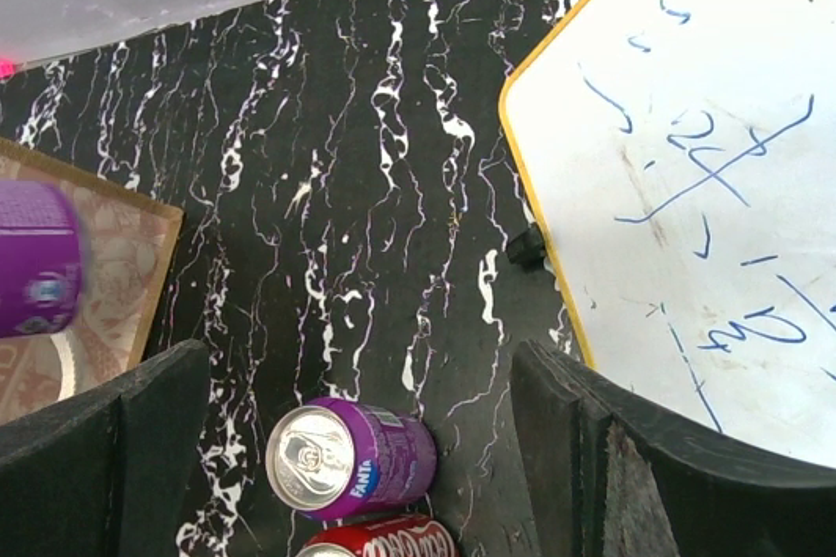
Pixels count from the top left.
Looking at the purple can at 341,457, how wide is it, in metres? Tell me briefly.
0.060 meters, roughly.
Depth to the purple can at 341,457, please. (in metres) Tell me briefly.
0.321 meters from the camera.
